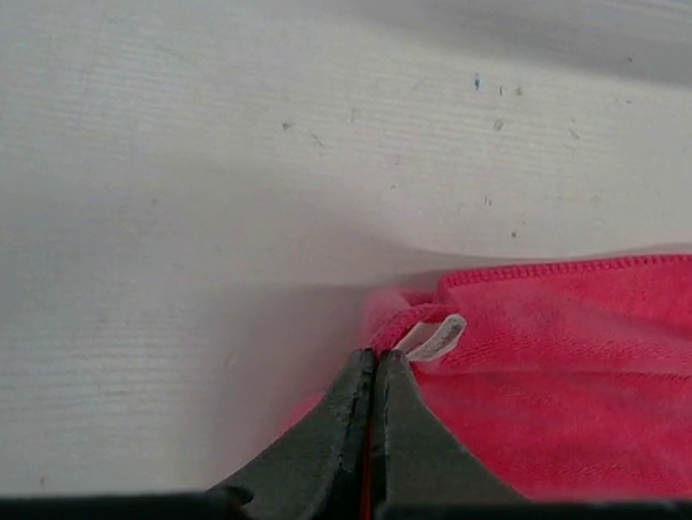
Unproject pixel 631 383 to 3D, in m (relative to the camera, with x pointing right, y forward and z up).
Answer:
(0.119, 0.258, -0.052)

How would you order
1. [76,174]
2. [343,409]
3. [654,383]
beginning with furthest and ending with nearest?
[654,383], [76,174], [343,409]

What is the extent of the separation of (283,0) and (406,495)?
210mm

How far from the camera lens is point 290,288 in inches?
9.97

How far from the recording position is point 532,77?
25.7 cm

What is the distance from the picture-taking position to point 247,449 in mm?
259

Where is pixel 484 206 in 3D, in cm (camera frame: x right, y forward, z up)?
(5.7, 26.0, 2.2)

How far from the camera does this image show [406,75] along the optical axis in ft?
0.82

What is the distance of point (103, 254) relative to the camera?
0.797 feet

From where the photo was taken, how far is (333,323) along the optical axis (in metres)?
0.26

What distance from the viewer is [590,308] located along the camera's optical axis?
0.850 feet

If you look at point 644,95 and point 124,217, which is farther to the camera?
point 644,95

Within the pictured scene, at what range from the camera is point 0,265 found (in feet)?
0.78

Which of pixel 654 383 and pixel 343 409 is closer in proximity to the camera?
pixel 343 409

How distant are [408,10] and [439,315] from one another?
4.65 inches

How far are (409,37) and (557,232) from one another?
3.95 inches

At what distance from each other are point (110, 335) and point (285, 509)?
19.6 cm

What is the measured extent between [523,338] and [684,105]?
0.13m

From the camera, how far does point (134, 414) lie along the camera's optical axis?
0.25 metres

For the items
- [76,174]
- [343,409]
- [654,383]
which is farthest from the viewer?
[654,383]

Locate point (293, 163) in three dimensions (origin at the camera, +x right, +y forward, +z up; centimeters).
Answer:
(-1.9, 24.8, 3.7)

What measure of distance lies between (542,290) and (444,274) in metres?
0.04
